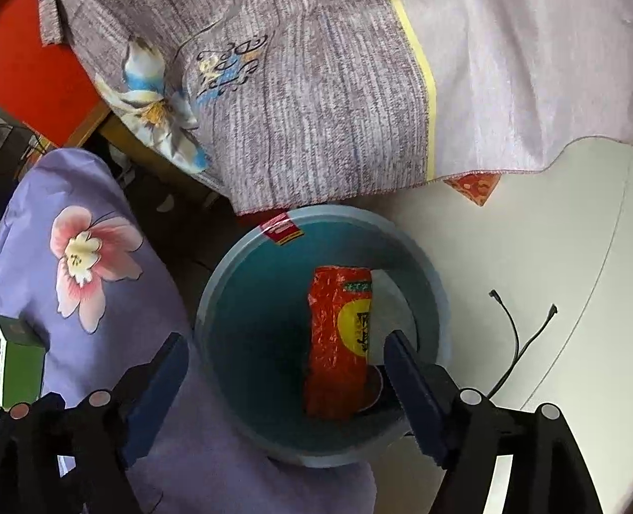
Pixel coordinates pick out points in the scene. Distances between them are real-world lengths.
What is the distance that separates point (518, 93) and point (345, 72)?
194 mm

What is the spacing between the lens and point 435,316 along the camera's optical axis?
0.757 ft

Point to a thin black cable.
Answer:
(516,339)

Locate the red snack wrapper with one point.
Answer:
(336,339)

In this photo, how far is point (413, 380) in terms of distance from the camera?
8.7cm

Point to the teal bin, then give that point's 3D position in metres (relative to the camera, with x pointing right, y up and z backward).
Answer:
(241, 314), at (-0.080, -0.063, -0.322)

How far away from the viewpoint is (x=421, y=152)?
283mm

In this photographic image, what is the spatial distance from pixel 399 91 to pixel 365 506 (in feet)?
1.202

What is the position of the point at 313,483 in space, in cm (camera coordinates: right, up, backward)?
(0.2, -17.7, -19.2)

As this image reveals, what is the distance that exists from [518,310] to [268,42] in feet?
2.214

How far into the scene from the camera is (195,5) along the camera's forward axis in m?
0.309

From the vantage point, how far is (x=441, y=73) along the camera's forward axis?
248mm

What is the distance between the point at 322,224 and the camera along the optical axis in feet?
0.965

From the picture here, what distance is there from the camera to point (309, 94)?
0.271 meters

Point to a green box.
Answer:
(18, 364)

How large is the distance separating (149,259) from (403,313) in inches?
11.60

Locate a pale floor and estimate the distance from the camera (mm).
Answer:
(541, 245), 585 mm

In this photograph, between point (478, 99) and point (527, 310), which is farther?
point (527, 310)

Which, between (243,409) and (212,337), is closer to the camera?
(243,409)

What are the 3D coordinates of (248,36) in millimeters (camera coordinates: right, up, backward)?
(-83, 296, -326)

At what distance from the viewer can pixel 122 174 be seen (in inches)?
19.89

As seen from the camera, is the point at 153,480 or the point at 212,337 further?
the point at 212,337
